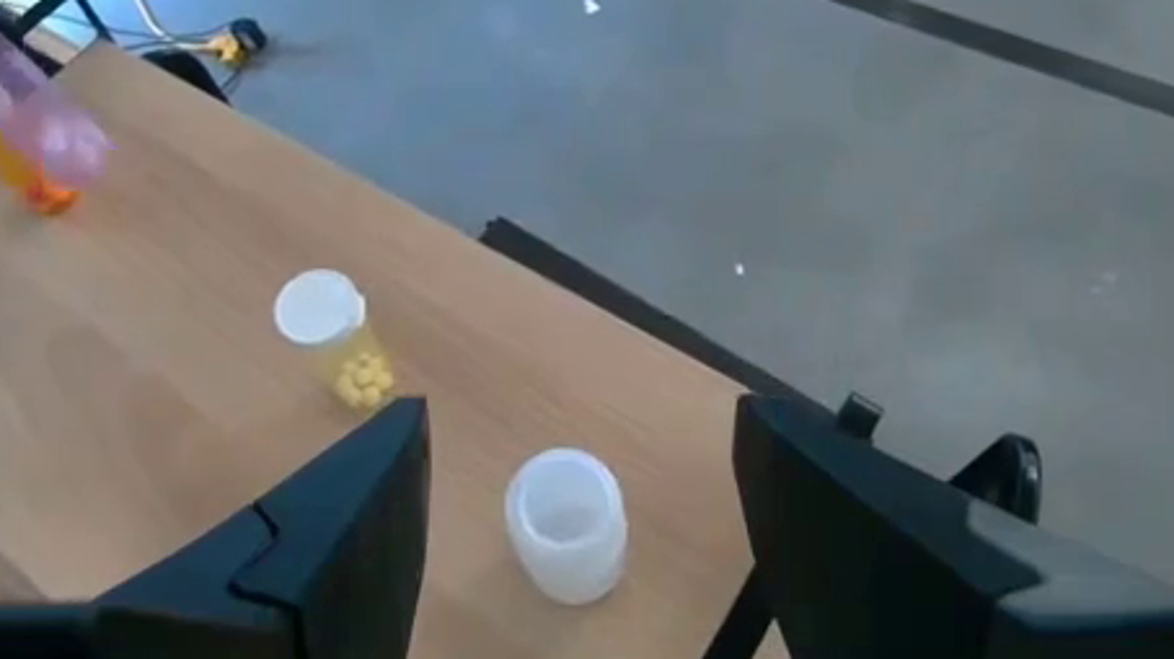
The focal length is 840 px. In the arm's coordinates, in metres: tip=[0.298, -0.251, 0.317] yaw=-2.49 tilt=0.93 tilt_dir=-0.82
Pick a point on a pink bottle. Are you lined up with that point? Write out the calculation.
Pink bottle: at (47, 125)
Spot straight below the gripper: (631, 652)
Gap right in the picture ~ -0.170 m
Gap up in the picture ~ 0.141 m
Picture right, in the arm's axes = (cos(yaw), sin(yaw)) = (cos(-2.49), sin(-2.49)) = (-0.795, -0.606)
Picture up, in the arm's axes = (-sin(yaw), cos(yaw)) = (0.606, -0.795)
Move = gap right * picture right + gap up * picture up = -0.170 * (-0.795, -0.606) + 0.141 * (0.606, -0.795) = (0.221, -0.009) m
Goal = tip + move = (0.298, -0.251) + (0.221, -0.009) = (0.519, -0.260) m
Length of the move = sqrt(0.221**2 + (-0.009)**2) = 0.221 m
Lined up (within 0.02 m)? 0.221 >= 0.02, so no
